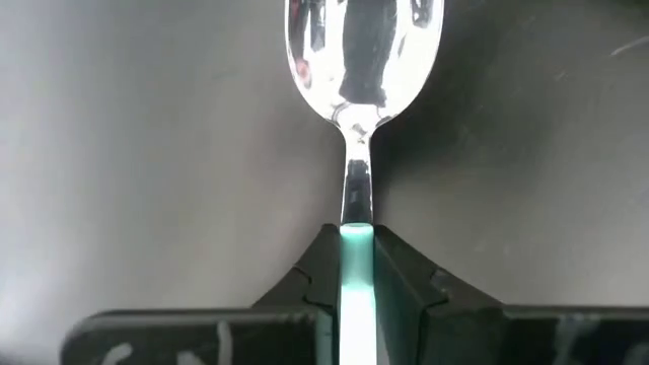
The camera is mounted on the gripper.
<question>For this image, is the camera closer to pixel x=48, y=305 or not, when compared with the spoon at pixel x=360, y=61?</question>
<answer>no</answer>
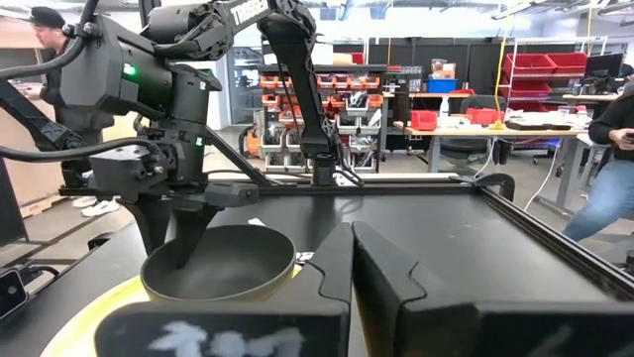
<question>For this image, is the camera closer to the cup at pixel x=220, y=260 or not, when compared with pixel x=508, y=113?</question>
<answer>yes</answer>
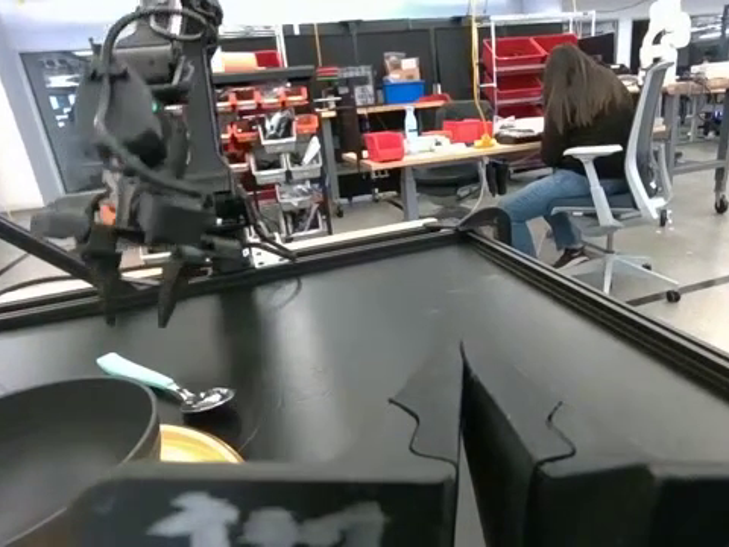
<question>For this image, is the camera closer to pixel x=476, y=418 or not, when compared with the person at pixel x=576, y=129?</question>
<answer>yes</answer>
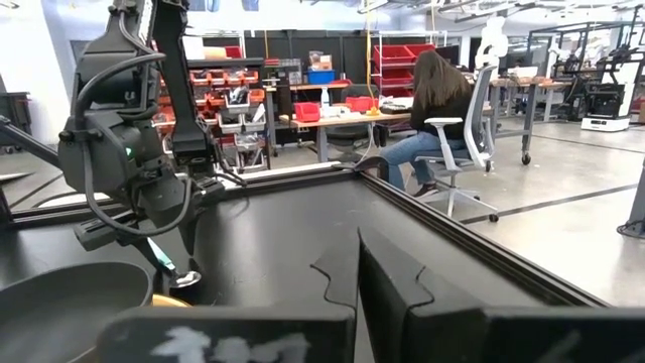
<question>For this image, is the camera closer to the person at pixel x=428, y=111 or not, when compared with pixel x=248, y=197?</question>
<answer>no</answer>
